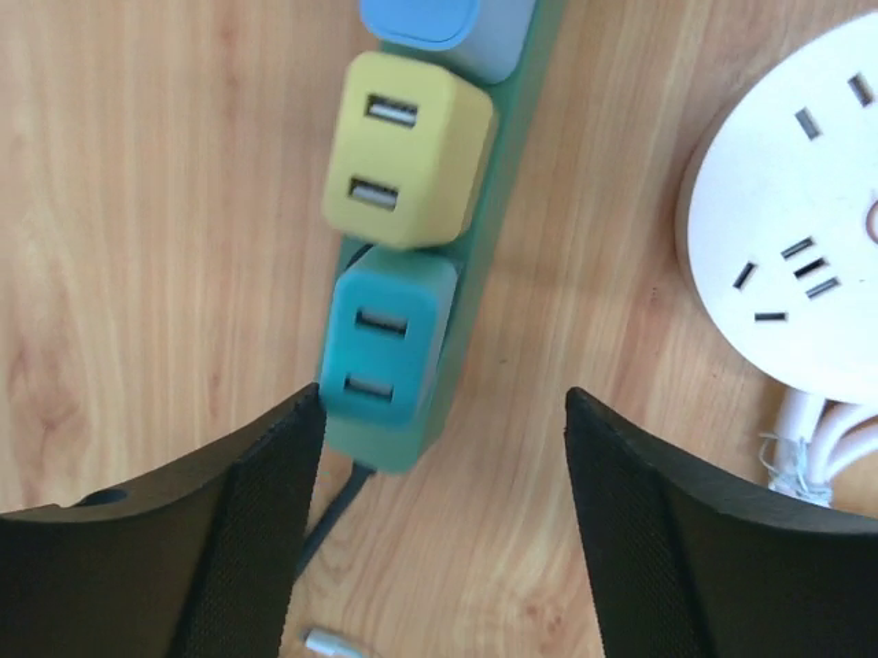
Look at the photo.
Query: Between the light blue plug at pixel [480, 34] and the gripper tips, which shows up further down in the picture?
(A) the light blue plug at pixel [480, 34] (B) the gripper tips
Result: (B) the gripper tips
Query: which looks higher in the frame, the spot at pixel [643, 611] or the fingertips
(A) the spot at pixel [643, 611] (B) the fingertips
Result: (B) the fingertips
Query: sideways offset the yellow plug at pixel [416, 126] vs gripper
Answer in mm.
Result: Left by 6 mm
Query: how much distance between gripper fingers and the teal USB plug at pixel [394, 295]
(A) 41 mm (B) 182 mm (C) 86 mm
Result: (A) 41 mm
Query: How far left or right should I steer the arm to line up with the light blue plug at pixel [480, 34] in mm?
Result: Right by 8 mm
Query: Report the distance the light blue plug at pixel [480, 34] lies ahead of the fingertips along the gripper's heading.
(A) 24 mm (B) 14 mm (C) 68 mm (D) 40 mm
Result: (D) 40 mm
